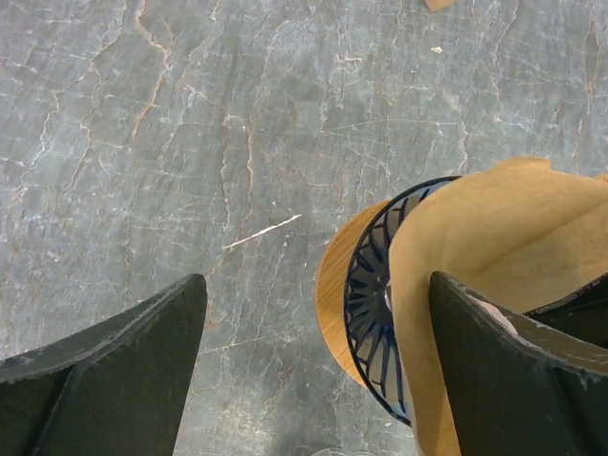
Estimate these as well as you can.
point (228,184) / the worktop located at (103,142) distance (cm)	10
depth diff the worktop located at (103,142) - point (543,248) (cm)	19
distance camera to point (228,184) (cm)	34
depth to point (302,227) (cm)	34
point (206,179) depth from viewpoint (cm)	34
